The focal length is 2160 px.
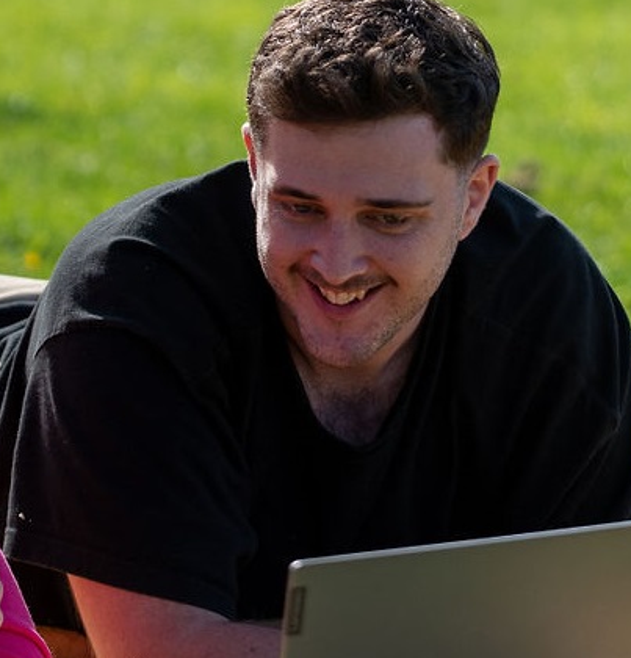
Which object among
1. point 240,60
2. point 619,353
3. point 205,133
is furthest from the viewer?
point 240,60

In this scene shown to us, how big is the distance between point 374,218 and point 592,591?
102 cm

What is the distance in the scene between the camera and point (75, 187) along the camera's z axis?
8807 mm

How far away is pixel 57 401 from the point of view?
3.76m

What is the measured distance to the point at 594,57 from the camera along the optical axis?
13321mm

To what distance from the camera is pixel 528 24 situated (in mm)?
14483

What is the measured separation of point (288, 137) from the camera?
3.62 meters

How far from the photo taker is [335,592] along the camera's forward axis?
8.52 feet

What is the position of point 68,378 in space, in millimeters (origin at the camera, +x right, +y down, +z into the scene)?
(-427, 86, 3762)

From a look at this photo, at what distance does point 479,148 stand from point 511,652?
1247 millimetres

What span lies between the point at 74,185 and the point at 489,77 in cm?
521

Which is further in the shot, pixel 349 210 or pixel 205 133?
pixel 205 133

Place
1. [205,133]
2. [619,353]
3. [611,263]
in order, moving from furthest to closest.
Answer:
[205,133] → [611,263] → [619,353]

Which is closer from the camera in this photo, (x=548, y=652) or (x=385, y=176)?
(x=548, y=652)

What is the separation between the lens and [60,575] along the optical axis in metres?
4.12

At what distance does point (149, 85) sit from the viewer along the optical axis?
37.8 feet

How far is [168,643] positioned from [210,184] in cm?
86

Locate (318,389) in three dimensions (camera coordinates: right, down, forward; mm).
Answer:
(6, 112, 3999)

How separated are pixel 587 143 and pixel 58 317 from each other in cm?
678

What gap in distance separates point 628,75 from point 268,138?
9218mm

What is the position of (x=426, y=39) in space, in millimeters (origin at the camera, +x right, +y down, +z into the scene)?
(189, -490, 3682)

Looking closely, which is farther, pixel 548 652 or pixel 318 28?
pixel 318 28

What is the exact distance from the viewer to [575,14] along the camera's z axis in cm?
1527
